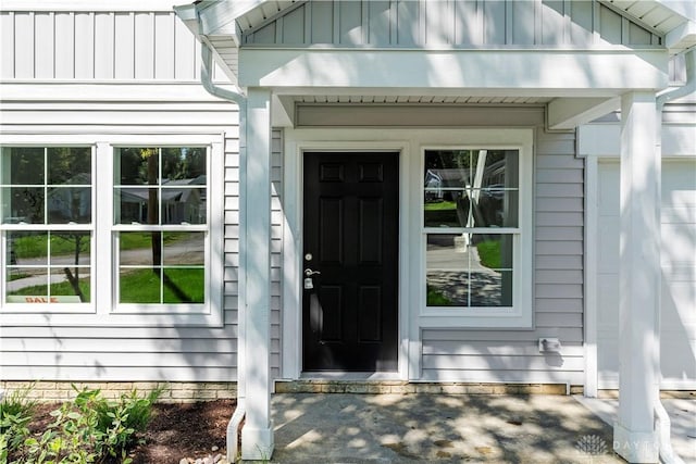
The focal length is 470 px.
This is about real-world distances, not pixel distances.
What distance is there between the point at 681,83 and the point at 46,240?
18.8 feet

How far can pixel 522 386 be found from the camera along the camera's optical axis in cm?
421

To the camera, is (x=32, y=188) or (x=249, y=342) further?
(x=32, y=188)

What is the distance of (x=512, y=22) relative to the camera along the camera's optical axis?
296cm

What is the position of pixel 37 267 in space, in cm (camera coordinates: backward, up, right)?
(-424, -32, -277)

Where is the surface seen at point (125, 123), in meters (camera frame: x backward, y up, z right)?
(-4.16, 0.95, -1.95)

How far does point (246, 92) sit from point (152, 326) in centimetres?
234

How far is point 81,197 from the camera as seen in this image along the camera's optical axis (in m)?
4.20

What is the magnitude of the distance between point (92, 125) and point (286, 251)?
202cm

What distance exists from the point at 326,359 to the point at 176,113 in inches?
101

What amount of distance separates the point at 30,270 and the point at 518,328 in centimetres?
437

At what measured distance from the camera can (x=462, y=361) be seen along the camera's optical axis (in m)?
4.23

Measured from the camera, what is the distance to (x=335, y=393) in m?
4.15

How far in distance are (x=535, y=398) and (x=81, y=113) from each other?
15.3 feet

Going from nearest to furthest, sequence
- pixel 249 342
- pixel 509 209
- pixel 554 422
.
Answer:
pixel 249 342 < pixel 554 422 < pixel 509 209

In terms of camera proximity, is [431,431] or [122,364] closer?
[431,431]

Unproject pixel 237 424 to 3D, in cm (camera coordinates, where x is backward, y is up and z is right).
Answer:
(-310, -125, -72)

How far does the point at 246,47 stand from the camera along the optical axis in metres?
2.88

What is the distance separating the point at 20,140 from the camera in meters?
4.15

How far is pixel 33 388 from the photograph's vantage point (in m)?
4.14

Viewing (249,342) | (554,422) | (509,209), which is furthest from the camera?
(509,209)

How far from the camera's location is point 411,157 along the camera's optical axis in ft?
13.8
